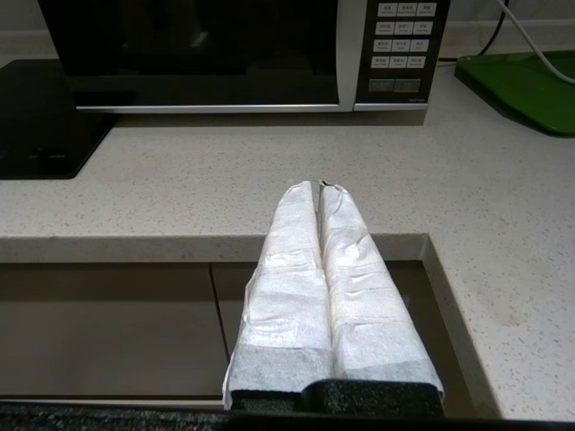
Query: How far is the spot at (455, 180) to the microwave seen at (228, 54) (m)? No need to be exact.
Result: 0.32 m.
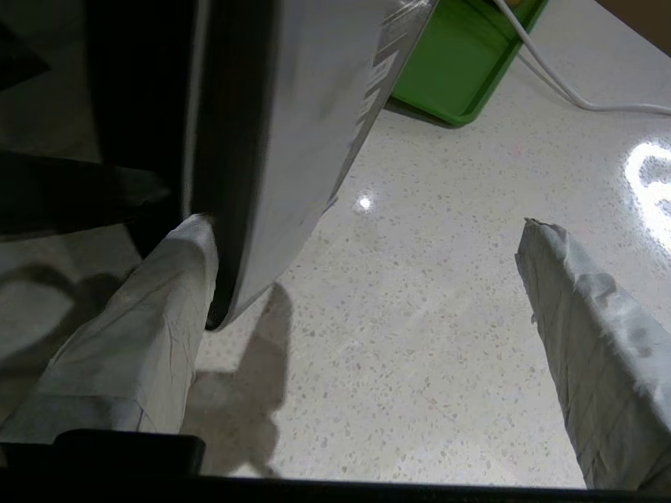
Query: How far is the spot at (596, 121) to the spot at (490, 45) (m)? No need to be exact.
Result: 0.14 m.
